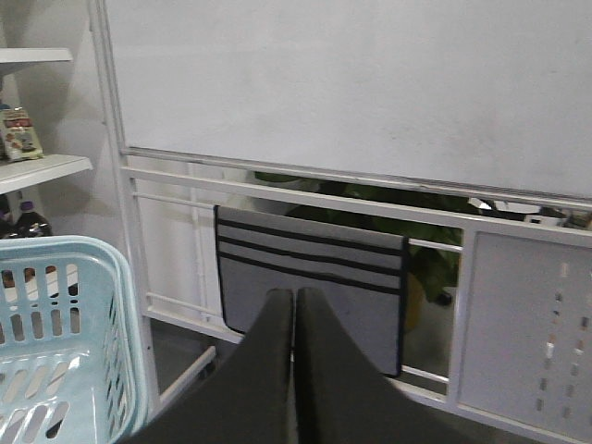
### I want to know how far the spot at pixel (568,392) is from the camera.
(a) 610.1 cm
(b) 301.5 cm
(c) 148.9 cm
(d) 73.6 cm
(d)

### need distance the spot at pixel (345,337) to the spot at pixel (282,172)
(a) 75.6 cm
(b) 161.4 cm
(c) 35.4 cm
(a)

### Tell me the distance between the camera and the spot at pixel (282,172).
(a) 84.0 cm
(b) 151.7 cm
(a)

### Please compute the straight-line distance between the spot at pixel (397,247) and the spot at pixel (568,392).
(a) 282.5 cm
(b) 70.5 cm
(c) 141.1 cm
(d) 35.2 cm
(d)

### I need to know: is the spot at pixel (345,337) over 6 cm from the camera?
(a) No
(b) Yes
(b)

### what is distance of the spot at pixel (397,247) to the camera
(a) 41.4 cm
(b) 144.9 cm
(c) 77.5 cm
(c)

